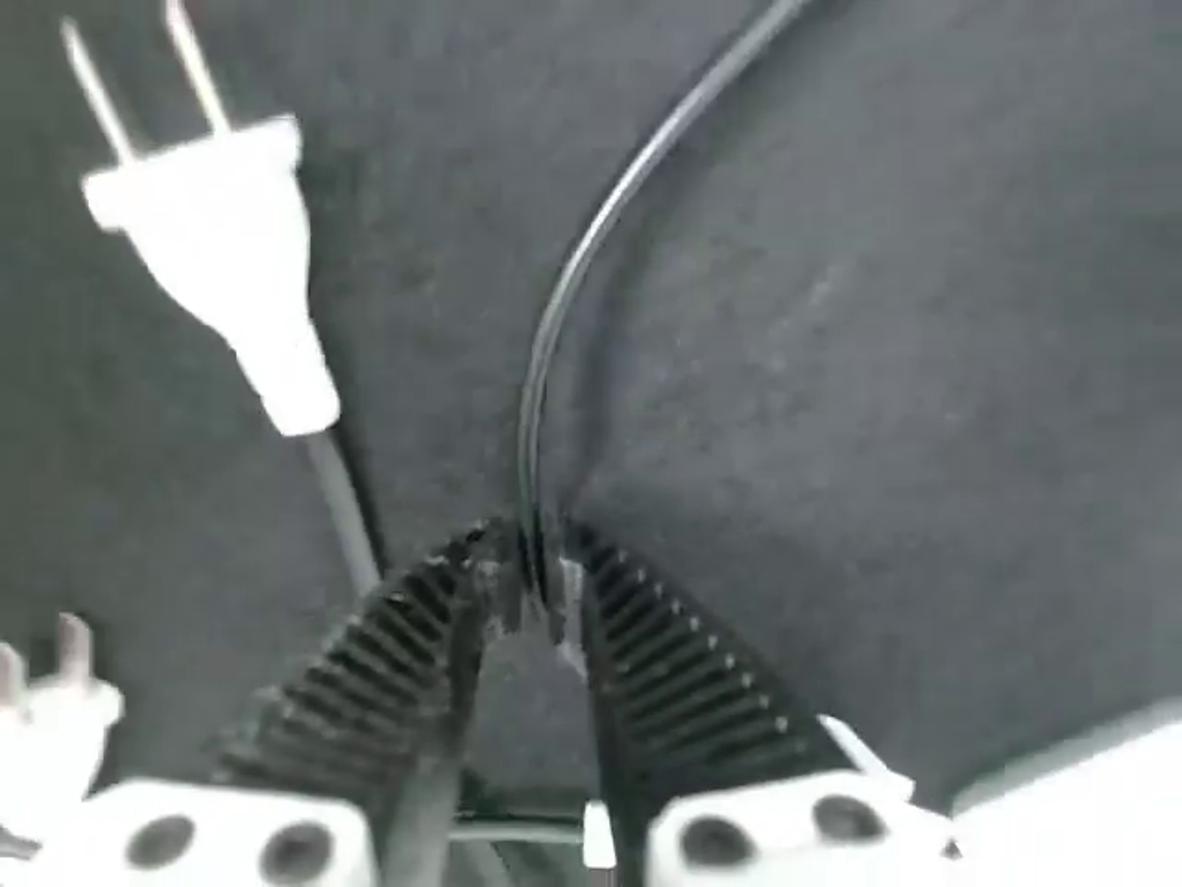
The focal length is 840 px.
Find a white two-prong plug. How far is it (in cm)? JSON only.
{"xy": [213, 222], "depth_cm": 10.4}
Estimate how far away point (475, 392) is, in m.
0.127
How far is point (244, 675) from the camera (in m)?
0.154
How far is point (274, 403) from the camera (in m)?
0.121
